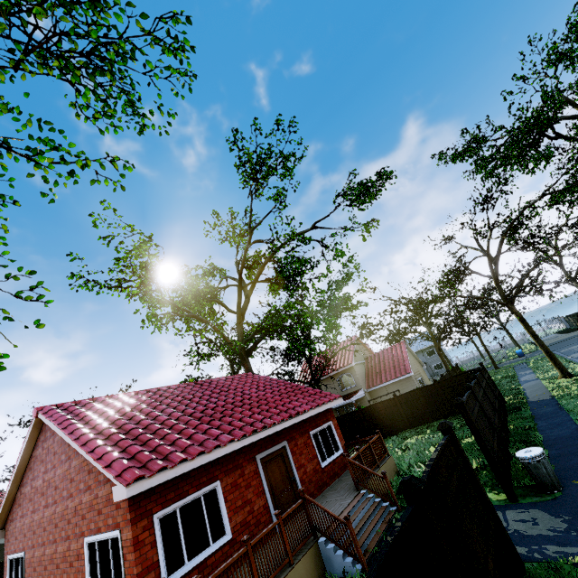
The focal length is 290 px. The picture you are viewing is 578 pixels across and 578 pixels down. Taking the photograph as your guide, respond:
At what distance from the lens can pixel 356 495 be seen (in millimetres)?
9578

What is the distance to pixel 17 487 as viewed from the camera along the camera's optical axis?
11.0 meters

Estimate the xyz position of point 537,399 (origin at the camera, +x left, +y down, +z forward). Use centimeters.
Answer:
(-1368, 608, 1589)

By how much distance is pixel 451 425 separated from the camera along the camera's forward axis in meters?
6.04

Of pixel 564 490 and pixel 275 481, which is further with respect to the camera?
pixel 275 481

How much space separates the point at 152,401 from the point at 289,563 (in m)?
7.25

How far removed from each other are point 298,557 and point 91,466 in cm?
588

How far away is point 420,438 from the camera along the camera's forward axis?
53.8ft

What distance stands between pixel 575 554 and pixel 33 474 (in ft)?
49.9

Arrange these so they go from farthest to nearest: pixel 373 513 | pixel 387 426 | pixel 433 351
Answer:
1. pixel 433 351
2. pixel 387 426
3. pixel 373 513

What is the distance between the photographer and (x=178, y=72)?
42.8 feet

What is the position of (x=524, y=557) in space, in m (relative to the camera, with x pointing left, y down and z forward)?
(-4.50, 5.14, 5.53)

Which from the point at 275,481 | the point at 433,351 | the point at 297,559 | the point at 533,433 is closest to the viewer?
the point at 297,559

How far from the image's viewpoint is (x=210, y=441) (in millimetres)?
8367

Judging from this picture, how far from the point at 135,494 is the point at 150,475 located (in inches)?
17.1

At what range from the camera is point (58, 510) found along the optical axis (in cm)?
873

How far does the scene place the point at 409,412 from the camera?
20.2 metres

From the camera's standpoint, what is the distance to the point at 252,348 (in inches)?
1013

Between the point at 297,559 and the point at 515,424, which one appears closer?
the point at 297,559

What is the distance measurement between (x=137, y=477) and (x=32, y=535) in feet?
24.3

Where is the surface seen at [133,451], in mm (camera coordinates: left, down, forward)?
(4028, 4192, 7473)

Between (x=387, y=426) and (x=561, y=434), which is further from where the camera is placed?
(x=387, y=426)

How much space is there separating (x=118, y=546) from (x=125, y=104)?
14456mm
